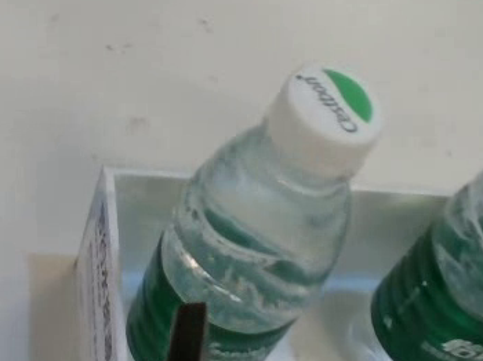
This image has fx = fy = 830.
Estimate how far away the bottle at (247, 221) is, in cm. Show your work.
True size ≈ 5.5 cm
Edge pixels: (185, 190), (332, 263)
Size in the image = sqrt((332 - 185)^2 + (263 - 190)^2) = 164 px
Depth = focal length * true size / size in the image = 830 * 5.5 / 164 = 27.8 cm
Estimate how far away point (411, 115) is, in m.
0.543
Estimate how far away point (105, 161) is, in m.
0.448
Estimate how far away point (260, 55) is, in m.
0.535
